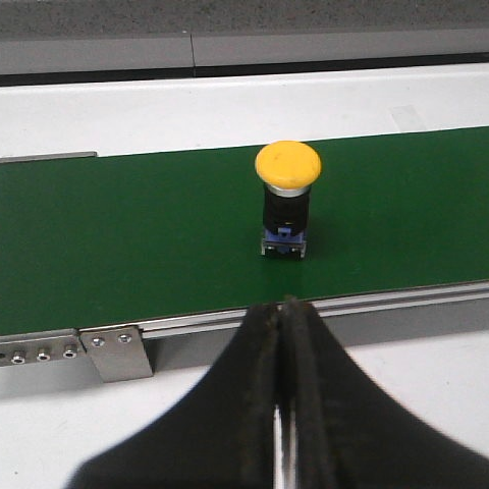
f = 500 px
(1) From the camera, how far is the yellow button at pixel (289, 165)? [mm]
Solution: The yellow button at pixel (289, 165) appears at a camera distance of 276 mm.
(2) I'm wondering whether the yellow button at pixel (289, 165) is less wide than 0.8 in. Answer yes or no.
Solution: No.
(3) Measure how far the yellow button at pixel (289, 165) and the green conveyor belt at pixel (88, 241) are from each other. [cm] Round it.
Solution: Measured in 3D, the distance from the yellow button at pixel (289, 165) to the green conveyor belt at pixel (88, 241) is 15 cm.
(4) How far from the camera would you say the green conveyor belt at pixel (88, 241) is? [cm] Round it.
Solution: From the viewpoint of this photo, the green conveyor belt at pixel (88, 241) is 34 cm away.
